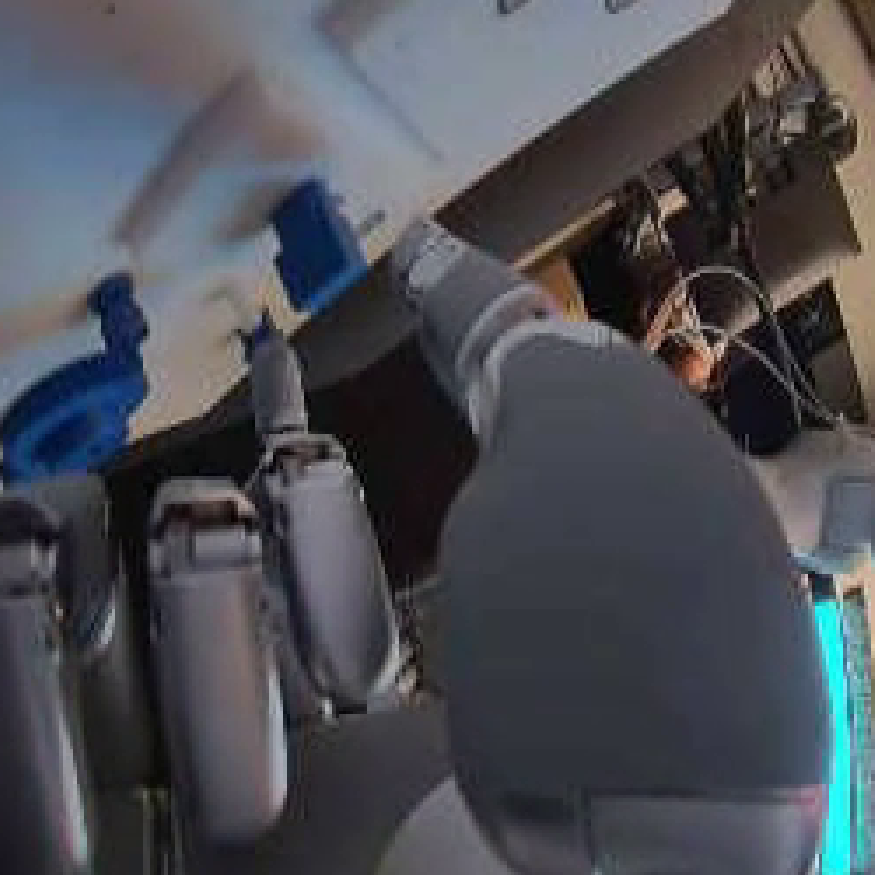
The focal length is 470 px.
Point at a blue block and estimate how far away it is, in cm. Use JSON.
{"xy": [313, 239], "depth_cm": 12.5}
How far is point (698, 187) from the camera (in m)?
0.579
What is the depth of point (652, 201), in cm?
111.4
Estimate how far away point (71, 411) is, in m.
0.136
